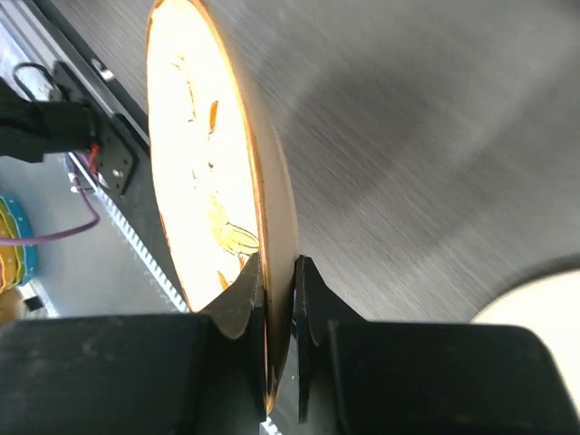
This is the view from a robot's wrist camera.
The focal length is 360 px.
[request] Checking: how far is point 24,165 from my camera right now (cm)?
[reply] Approx. 61.4 cm.
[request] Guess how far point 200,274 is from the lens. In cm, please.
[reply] Approx. 22.8 cm.
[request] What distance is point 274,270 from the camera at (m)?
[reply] Approx. 0.111 m.
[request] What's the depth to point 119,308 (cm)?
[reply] Approx. 53.9 cm.
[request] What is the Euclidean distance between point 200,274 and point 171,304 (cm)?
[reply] Approx. 25.5 cm.
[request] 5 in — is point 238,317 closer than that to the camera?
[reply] Yep.
